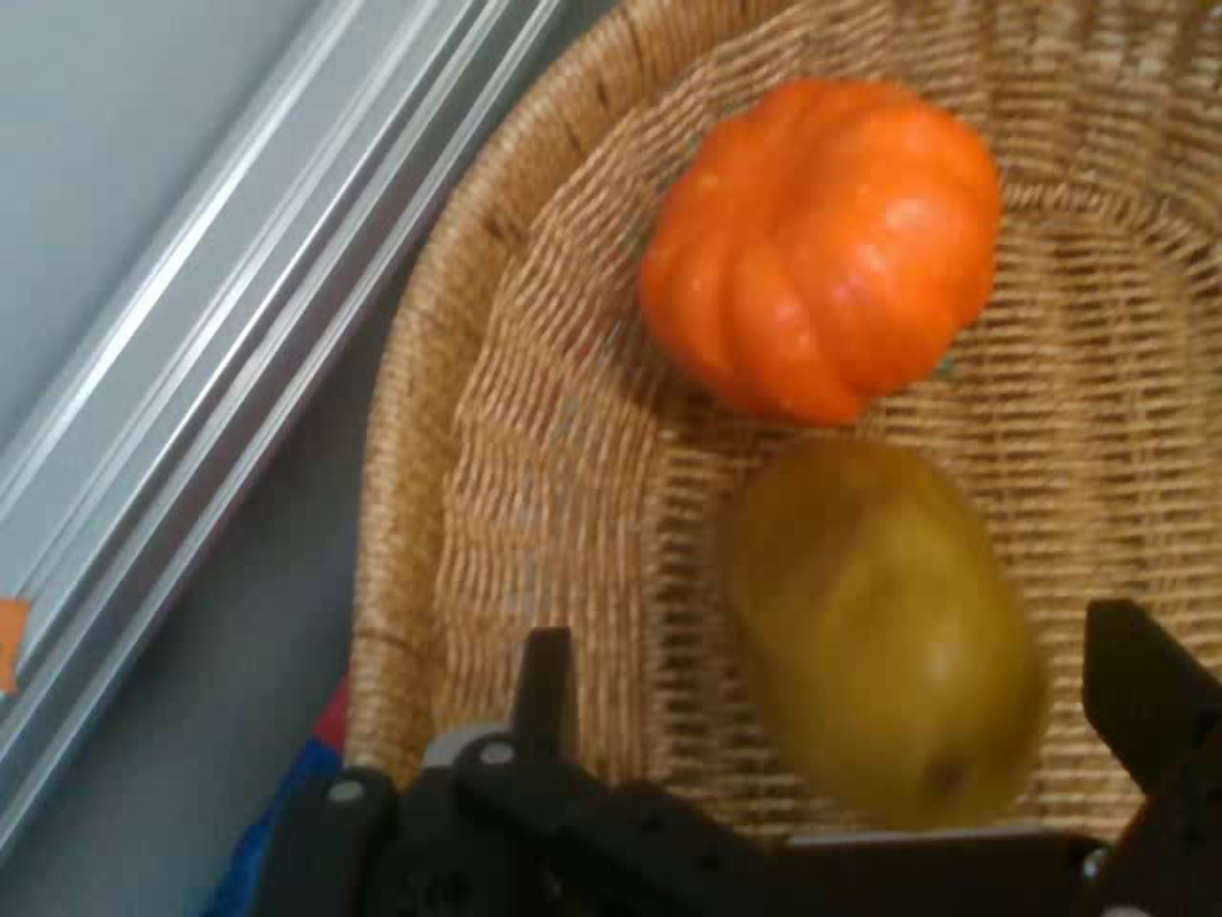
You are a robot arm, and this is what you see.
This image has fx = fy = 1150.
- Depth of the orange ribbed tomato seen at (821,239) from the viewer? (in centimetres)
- 24.2 centimetres
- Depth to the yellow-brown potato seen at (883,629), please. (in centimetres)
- 23.0 centimetres
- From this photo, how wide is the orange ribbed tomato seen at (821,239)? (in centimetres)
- 7.4 centimetres
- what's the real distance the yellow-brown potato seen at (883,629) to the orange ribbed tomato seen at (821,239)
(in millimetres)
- 81 millimetres
